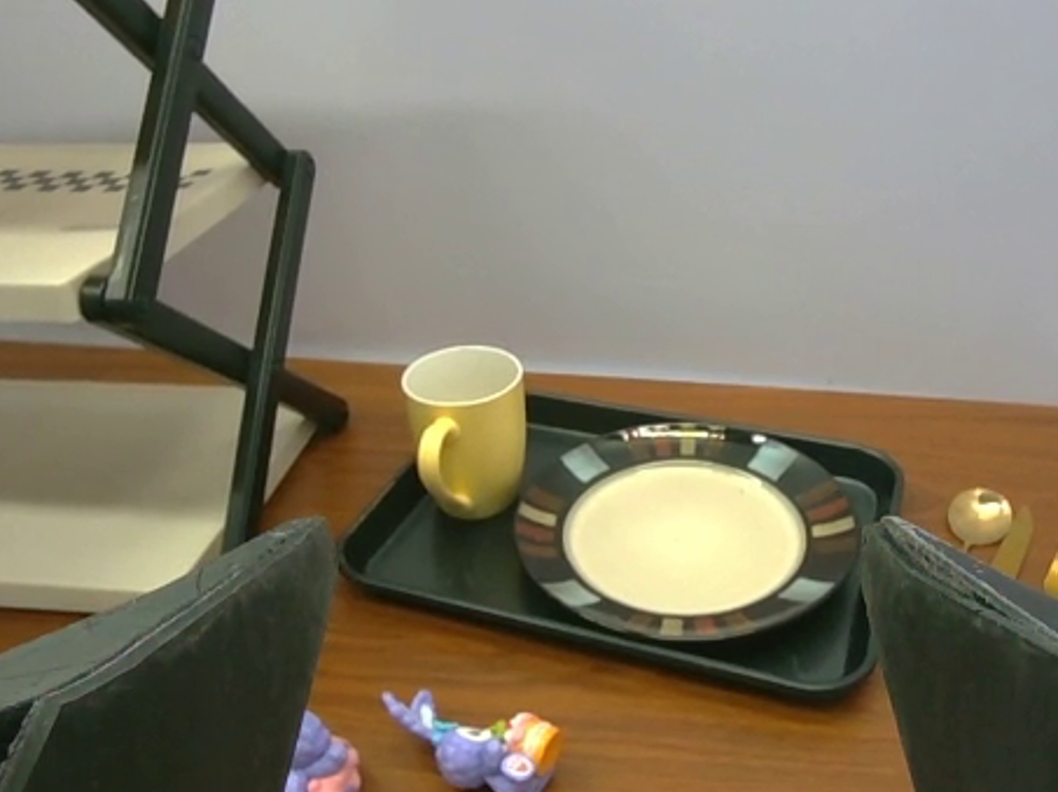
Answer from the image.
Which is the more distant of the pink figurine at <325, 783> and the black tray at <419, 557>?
The black tray.
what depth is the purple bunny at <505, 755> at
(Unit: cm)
44.1 centimetres.
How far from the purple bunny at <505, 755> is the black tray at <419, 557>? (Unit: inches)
8.0 inches.
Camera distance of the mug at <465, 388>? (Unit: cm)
64.0 centimetres.
